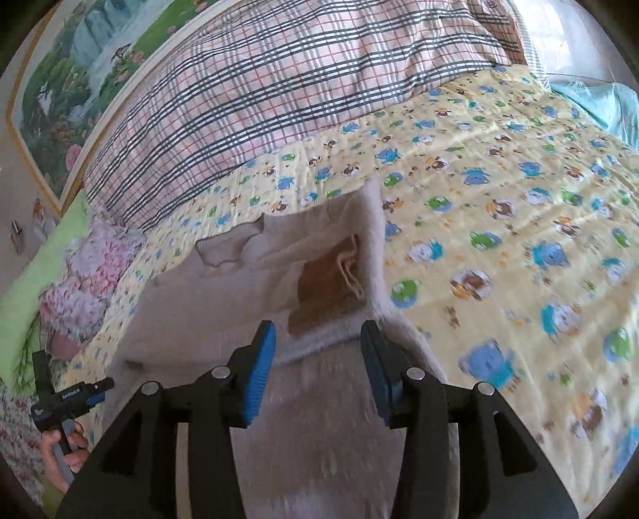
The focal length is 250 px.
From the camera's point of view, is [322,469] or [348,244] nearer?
[322,469]

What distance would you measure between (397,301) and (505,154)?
9.58 inches

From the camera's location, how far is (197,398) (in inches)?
2.45

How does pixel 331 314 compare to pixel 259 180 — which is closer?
pixel 331 314

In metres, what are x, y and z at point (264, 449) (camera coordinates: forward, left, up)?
(0.134, 0.037, -0.129)

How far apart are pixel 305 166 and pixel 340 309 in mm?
339

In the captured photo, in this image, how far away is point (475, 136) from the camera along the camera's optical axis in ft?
0.86

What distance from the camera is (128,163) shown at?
1.591 ft

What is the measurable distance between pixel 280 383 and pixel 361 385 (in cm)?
6.5

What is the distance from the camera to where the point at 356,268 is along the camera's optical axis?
18.3 cm

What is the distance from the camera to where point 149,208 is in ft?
1.93

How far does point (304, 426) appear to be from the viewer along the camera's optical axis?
0.14 metres

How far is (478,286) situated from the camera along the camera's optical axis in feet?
0.49

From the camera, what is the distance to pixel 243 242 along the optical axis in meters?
0.35

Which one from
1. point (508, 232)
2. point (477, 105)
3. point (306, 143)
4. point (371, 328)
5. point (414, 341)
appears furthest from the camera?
point (306, 143)

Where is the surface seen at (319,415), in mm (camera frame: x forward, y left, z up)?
(138, -1, -98)

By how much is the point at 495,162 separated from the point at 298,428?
1.094 feet

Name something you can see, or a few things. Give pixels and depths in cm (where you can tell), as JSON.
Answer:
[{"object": "plaid quilt", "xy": [280, 88], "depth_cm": 40.4}, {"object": "garment", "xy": [224, 304], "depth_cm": 25.4}, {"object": "pink floral cloth", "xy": [80, 288]}]
